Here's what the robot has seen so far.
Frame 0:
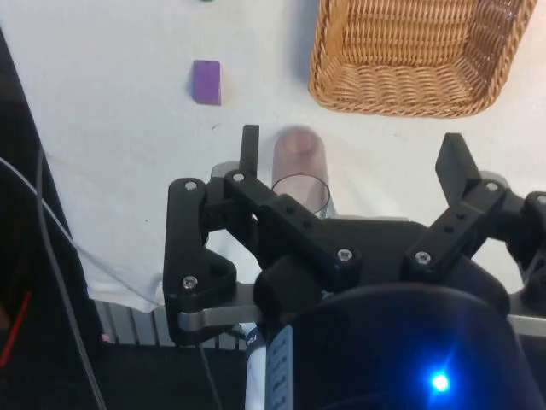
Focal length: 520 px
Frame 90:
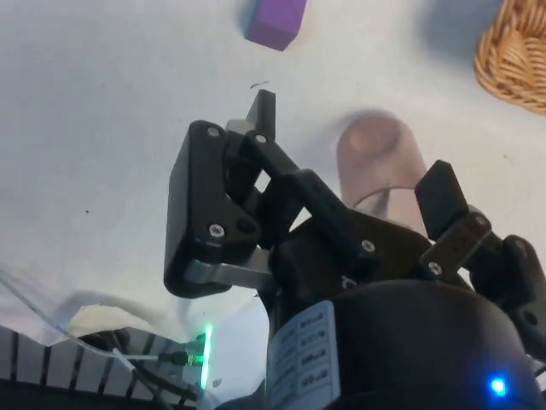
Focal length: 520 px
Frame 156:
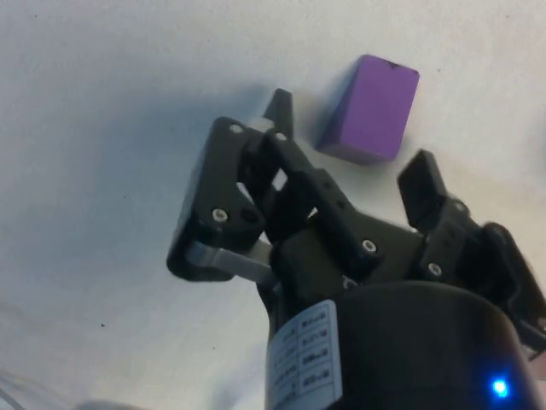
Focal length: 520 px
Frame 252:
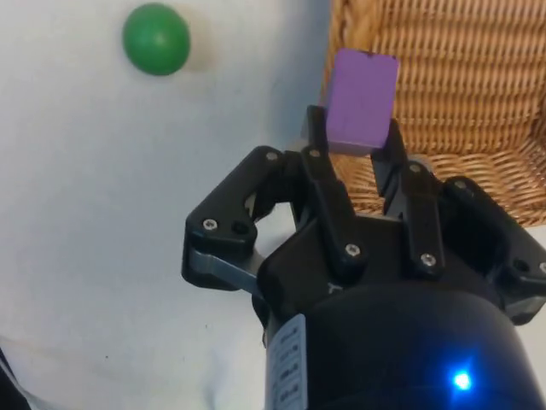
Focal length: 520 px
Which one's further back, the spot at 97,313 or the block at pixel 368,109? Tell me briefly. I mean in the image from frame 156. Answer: the spot at 97,313
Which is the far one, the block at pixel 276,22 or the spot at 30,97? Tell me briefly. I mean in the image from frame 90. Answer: the spot at 30,97
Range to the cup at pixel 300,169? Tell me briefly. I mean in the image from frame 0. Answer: Close to 58.1 centimetres.
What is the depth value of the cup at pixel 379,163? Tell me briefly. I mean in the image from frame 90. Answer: I'd estimate 37.7 centimetres.
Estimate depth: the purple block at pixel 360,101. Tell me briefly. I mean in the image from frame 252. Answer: The depth is 21.1 centimetres.
